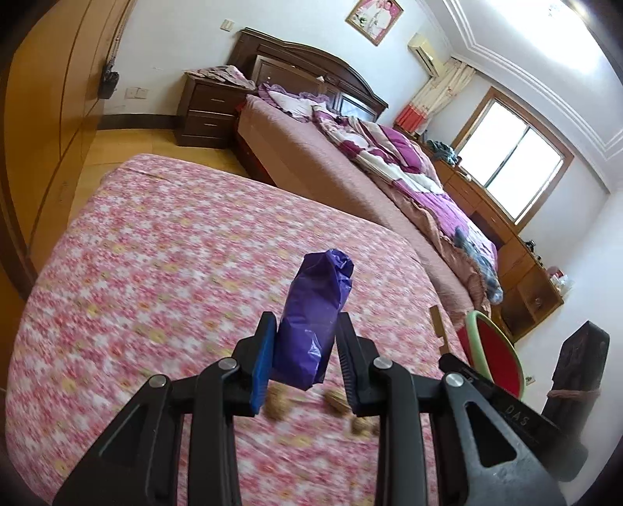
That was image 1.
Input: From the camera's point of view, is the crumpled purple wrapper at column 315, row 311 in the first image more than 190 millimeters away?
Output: No
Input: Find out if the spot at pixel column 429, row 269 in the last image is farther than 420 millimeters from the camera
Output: Yes
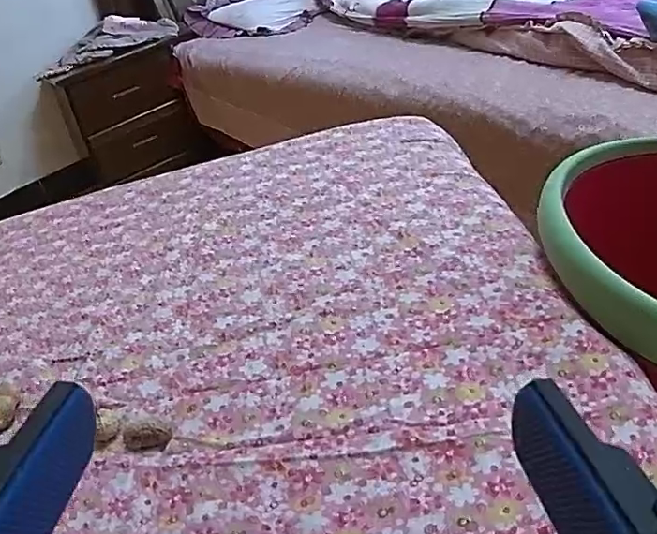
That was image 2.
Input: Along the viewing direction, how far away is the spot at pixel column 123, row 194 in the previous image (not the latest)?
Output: 219 millimeters
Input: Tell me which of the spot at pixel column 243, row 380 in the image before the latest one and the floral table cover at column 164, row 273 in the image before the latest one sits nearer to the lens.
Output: The spot at pixel column 243, row 380 in the image before the latest one
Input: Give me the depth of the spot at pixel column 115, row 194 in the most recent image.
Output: 556 millimeters
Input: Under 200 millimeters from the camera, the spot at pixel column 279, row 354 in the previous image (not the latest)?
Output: Yes
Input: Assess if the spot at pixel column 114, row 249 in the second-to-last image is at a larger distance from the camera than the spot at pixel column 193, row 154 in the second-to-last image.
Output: No
